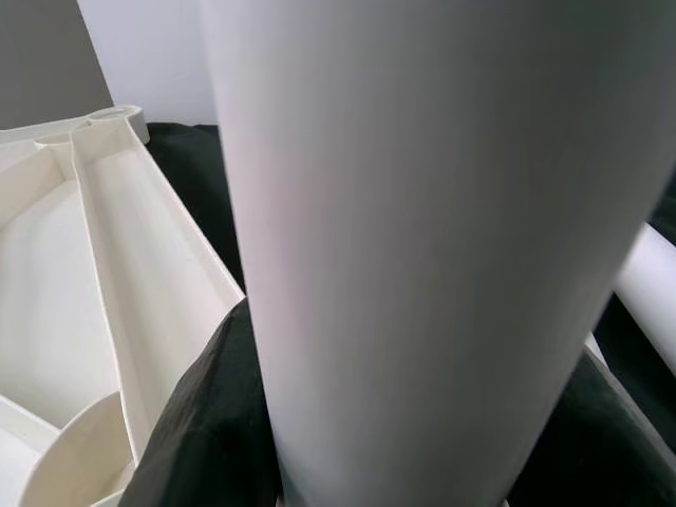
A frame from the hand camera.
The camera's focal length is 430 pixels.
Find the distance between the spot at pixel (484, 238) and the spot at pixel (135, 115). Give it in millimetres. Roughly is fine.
487 millimetres
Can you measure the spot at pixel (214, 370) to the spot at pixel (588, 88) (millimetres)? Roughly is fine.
58 millimetres
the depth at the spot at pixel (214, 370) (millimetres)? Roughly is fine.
63 millimetres
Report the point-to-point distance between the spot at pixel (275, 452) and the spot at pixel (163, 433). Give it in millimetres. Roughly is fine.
16 millimetres
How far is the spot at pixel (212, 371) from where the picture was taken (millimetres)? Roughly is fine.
63 millimetres
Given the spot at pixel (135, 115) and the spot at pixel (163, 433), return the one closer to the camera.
the spot at pixel (163, 433)
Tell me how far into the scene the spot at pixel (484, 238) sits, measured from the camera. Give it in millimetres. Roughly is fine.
46 millimetres
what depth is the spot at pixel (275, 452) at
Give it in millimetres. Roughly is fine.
62 millimetres
